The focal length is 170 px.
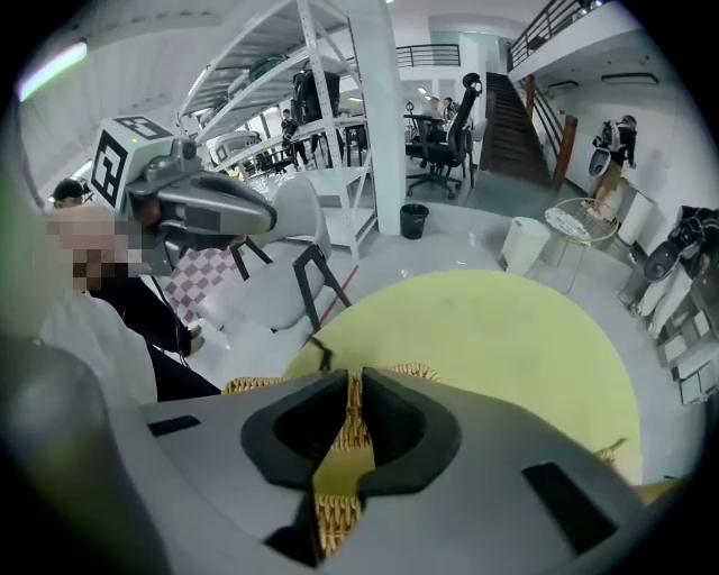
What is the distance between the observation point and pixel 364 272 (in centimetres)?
140.3

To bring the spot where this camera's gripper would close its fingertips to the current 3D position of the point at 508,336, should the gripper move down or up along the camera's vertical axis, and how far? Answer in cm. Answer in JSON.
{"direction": "down", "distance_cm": 2.3}

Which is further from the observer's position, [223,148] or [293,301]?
[223,148]

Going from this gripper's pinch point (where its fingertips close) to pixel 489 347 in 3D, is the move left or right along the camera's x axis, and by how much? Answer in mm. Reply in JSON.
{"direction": "right", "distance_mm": 193}

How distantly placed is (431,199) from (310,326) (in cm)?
157.3

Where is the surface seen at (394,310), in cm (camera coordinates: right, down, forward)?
(5.9, 4.0, 25.6)

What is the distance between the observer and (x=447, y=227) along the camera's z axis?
1.51 meters

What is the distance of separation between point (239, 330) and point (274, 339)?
35.8 cm

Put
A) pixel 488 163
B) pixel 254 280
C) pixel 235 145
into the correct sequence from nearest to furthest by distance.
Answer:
pixel 254 280 < pixel 235 145 < pixel 488 163

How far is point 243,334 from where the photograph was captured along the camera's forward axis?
1.14 m

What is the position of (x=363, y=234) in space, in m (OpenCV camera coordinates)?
(0.060, -0.473, 1.540)

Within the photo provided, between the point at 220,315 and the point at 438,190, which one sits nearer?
the point at 220,315

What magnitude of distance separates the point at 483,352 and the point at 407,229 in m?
1.48

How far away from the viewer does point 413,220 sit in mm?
1402

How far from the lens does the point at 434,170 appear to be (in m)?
1.48

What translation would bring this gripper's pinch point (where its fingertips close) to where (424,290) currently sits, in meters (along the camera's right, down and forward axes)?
(0.119, -0.044, 0.165)

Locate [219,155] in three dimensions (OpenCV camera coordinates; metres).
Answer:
(-1.386, -1.308, 1.171)

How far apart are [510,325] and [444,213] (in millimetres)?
1545

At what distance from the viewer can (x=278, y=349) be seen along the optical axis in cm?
103.8

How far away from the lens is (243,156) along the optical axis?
1057 millimetres

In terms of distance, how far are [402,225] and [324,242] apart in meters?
1.12

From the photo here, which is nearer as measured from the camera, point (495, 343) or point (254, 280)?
point (495, 343)

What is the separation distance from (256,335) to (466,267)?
1.73 metres

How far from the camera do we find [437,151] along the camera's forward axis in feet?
3.88

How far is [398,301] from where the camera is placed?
265mm

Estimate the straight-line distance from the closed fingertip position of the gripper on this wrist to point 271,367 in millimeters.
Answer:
1128

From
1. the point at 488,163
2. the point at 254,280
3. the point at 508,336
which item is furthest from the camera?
the point at 488,163
